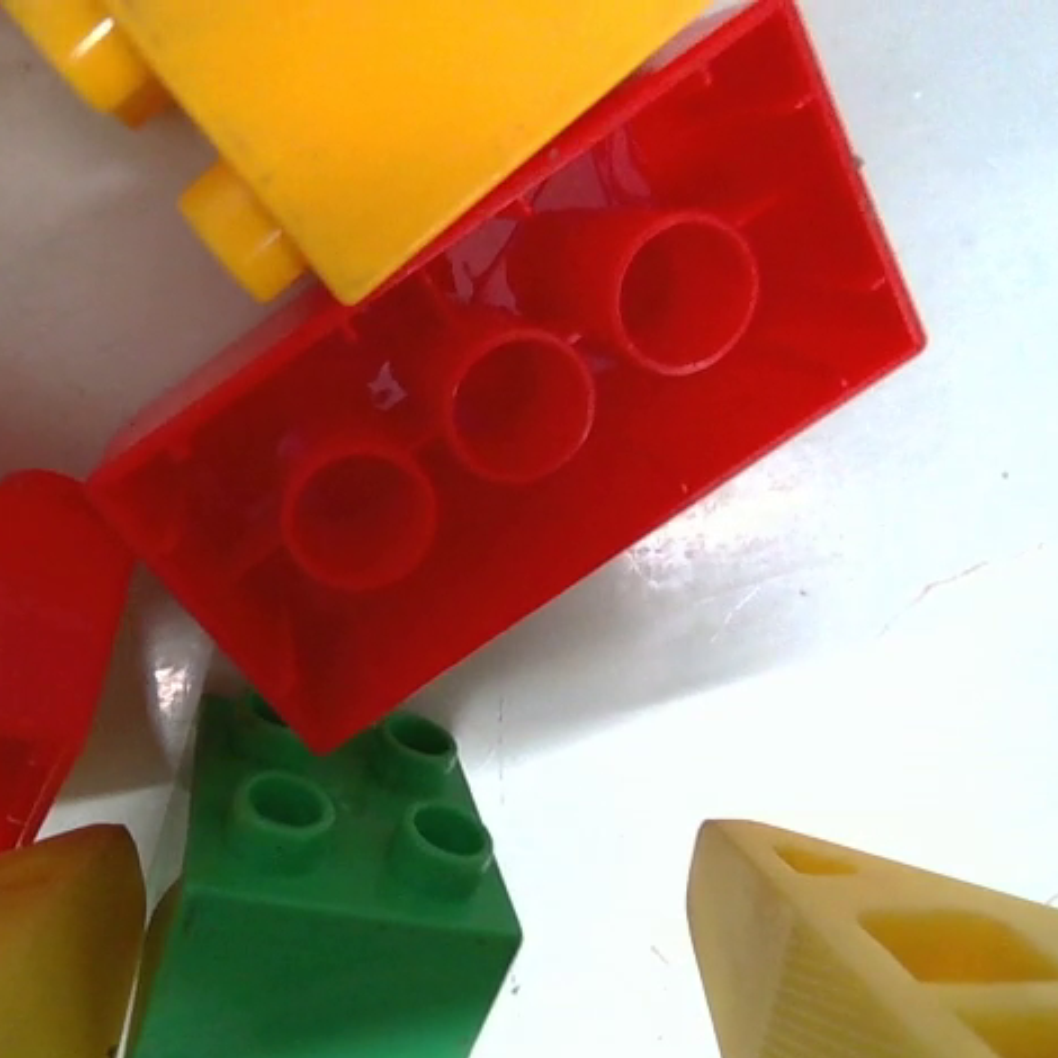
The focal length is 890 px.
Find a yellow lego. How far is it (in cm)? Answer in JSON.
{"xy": [379, 115], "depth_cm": 5.5}
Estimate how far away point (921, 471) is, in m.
0.106
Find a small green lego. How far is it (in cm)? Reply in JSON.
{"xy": [334, 903], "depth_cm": 7.6}
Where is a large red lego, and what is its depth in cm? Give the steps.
Pixel: (512, 406)
Edge pixels: (190, 609), (853, 160)
Size in pixels = √((853 - 190)² + (609 - 160)²) = 801 px
Actual size ≈ 6.4 cm
Depth = focal length × actual size / size in pixels = 890 × 6.4 / 801 = 7.1 cm
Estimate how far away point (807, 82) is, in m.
0.066
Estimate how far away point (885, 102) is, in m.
0.090
